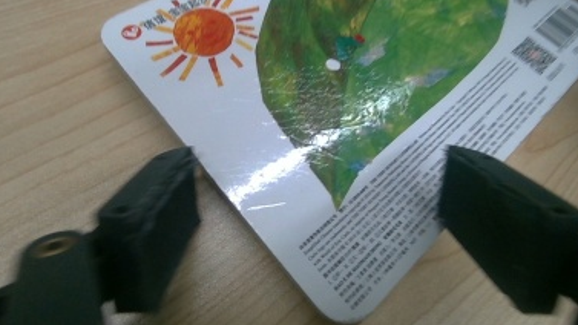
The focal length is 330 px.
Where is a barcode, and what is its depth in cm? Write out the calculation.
Location: (560, 26)
Edges: (551, 13), (572, 34)
Apparent size = sqrt((572 - 551)**2 + (34 - 13)**2) = 30 px
Real size ~ 1.3 cm
Distance from the camera = focal length * real size / apparent size = 330 * 1.3 / 30 = 14.3 cm
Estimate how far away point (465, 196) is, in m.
0.080
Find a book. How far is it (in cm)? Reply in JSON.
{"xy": [319, 69], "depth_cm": 10.9}
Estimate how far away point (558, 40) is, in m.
0.143
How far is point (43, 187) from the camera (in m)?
0.103
